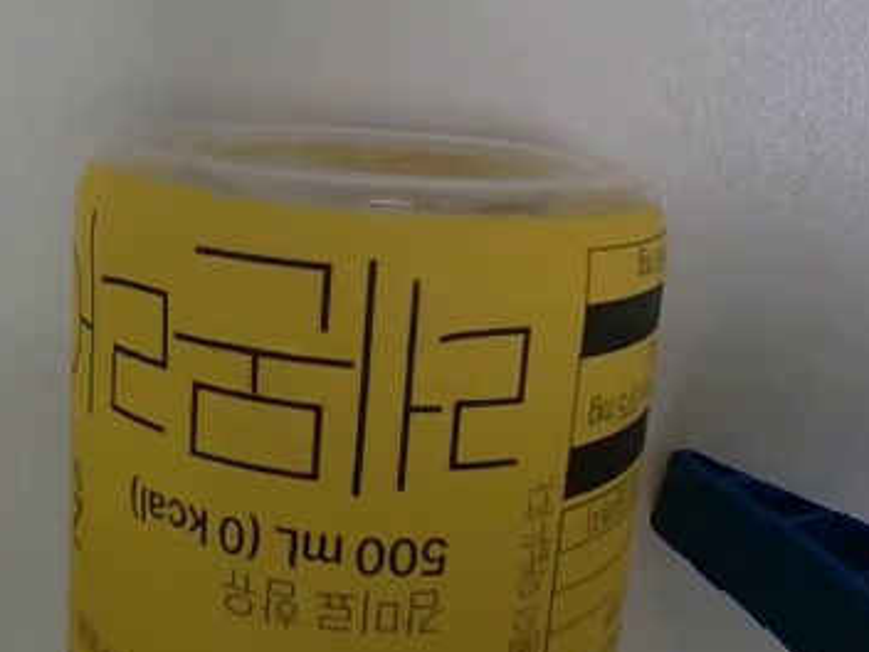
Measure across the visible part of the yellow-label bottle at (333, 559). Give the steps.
Real size ≈ 5.7 cm
Opposite edges: (71, 557), (624, 563)
Size in pixels = √((624 − 71)² + (563 − 557)²) = 553 px
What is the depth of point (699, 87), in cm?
12.9
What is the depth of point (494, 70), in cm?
13.6
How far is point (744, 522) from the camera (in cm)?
11.8
